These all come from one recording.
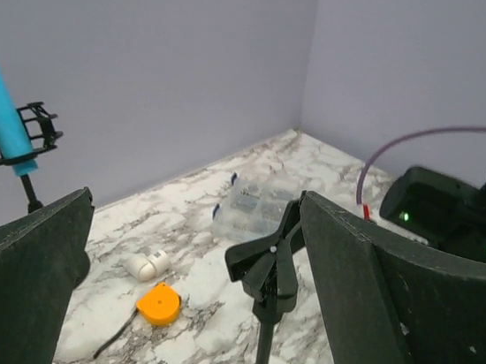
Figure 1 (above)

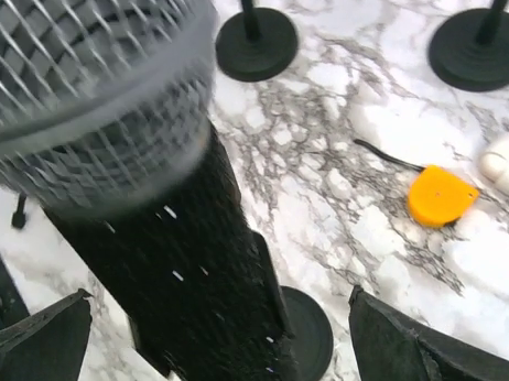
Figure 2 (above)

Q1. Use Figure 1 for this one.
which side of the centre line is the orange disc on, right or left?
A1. Left

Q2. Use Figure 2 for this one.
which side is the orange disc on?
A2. Right

